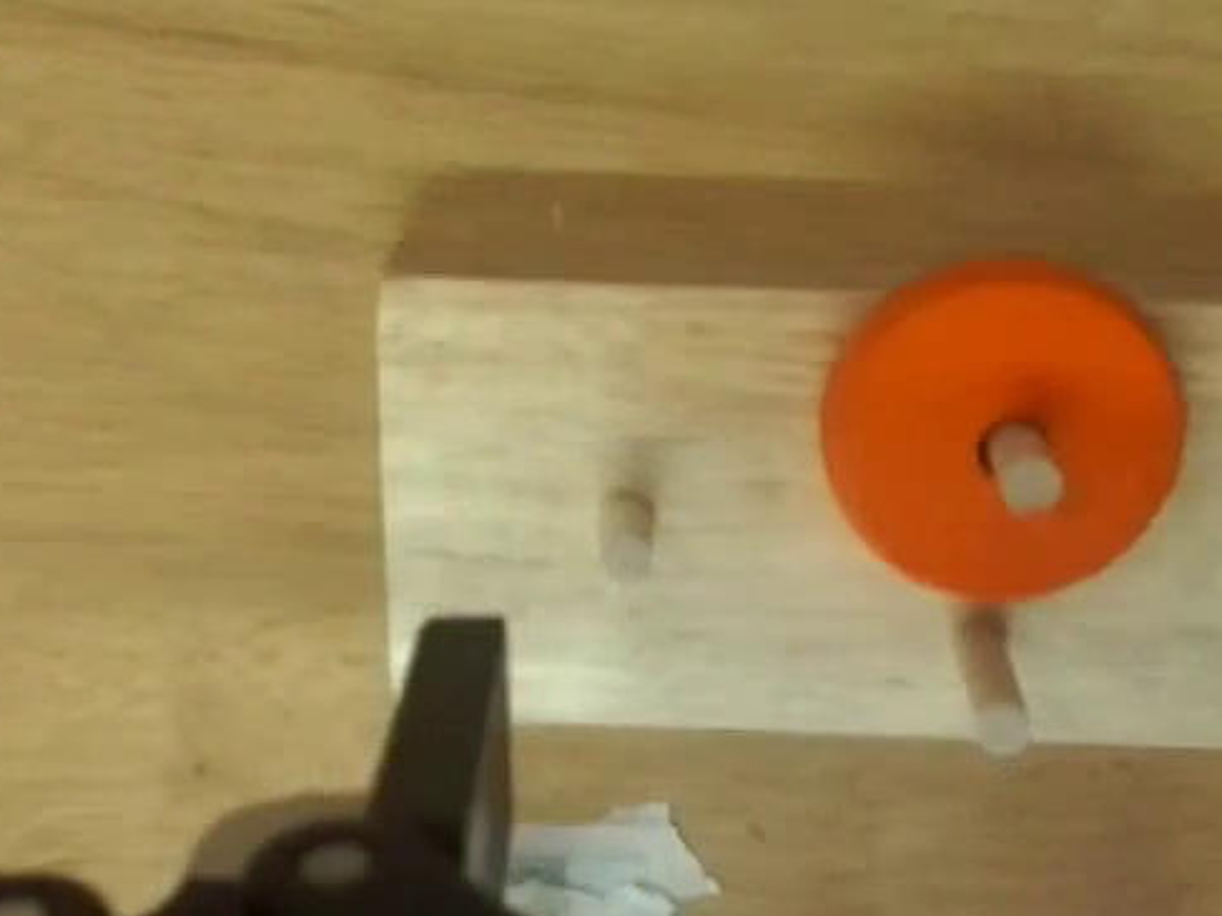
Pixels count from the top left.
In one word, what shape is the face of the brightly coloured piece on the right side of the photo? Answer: Round
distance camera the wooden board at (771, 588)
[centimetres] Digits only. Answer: 20.8
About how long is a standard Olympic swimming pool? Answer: 50 metres
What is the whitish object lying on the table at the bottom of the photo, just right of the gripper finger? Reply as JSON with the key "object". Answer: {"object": "torn piece of paper or tape"}
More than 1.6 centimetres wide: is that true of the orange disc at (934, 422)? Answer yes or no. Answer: yes
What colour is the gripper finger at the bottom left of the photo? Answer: Black
